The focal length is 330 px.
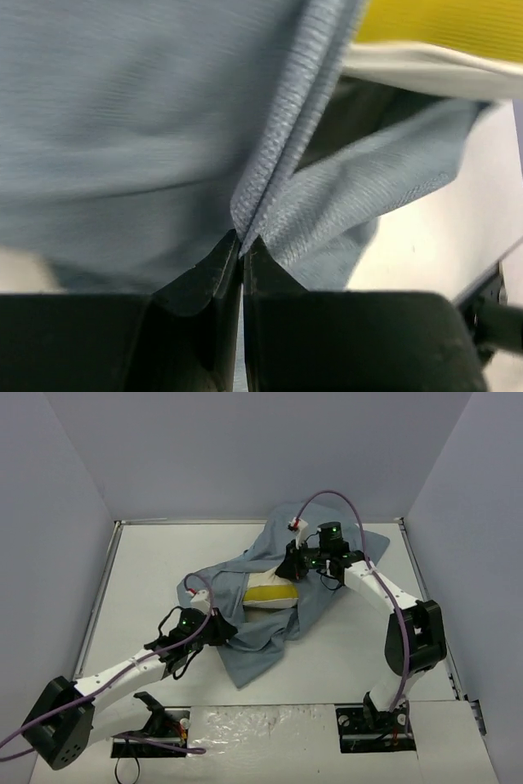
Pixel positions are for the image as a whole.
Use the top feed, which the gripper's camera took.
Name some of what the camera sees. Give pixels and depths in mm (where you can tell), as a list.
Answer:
- pillowcase [277,160]: 138 mm
- yellow band [448,19]

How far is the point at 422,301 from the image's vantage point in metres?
0.033

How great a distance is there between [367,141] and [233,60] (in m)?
0.119

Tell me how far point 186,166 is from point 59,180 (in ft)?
0.182

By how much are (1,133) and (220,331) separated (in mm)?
130

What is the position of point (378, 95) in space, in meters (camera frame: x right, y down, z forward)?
(0.082, -0.070, 0.233)

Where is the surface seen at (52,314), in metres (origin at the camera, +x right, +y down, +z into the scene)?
(-0.021, 0.012, 0.032)

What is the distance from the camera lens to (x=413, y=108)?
251 mm

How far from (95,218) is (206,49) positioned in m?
0.094

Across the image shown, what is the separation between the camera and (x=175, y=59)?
0.493 feet

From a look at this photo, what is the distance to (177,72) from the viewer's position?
152mm

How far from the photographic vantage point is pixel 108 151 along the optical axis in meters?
0.152

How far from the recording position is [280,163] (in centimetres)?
13.9

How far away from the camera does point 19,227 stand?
140 mm

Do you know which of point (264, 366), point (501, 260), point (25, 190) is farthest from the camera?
point (501, 260)

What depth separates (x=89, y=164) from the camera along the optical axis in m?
0.149

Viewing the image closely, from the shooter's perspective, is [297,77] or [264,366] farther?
[297,77]

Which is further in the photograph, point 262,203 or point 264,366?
point 262,203
